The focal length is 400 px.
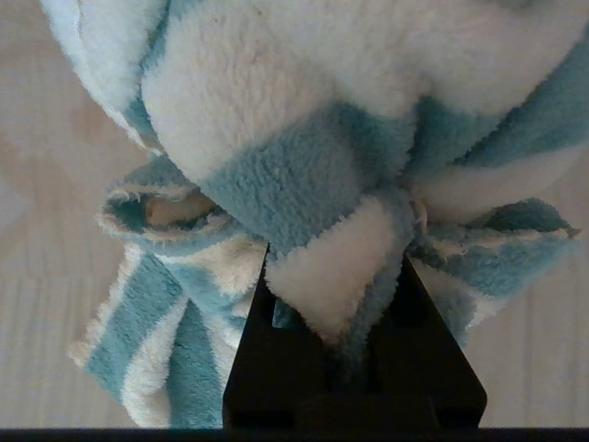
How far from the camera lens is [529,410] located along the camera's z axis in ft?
0.61

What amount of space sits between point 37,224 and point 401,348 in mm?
212

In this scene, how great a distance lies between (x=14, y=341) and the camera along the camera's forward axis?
0.700 feet

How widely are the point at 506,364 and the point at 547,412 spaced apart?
0.03m

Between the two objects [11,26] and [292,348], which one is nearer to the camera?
[292,348]

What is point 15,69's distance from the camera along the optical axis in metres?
0.22

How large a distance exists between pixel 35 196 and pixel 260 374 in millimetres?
199

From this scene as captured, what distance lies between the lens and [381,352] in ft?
0.25

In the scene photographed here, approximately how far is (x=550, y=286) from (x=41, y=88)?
281mm

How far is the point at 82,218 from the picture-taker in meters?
0.21

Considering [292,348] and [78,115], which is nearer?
[292,348]

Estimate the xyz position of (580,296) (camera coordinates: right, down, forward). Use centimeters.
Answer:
(13.6, 3.6, 18.4)

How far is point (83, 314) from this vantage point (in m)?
0.21

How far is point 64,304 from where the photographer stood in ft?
0.69

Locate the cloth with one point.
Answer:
(298, 123)

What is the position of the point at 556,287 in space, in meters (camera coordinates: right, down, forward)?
(0.125, 0.032, 0.186)

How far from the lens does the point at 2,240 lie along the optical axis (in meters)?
0.22
